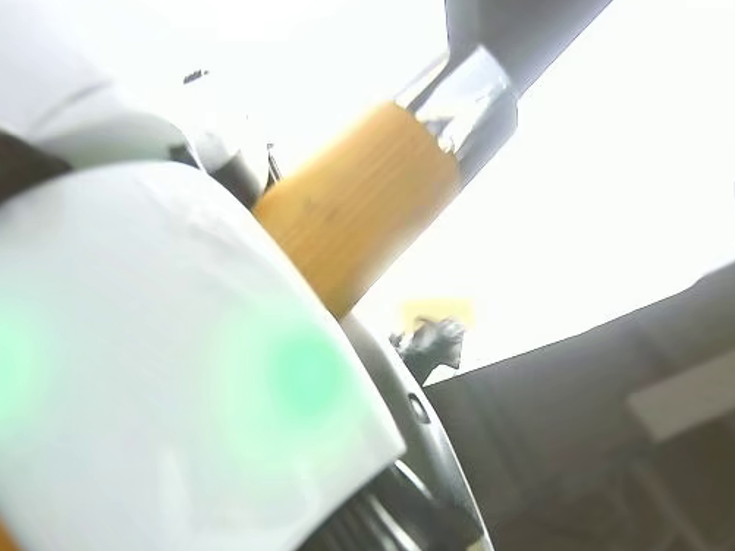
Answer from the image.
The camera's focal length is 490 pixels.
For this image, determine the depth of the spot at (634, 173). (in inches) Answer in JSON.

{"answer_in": 19.9}

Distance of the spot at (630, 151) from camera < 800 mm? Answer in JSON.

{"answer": true}

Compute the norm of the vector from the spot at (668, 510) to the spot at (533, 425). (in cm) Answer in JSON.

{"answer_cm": 55.5}

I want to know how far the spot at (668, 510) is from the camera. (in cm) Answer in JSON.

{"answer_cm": 159.5}

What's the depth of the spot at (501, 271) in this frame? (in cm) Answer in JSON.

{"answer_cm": 56.2}

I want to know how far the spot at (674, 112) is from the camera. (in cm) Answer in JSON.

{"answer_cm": 46.2}

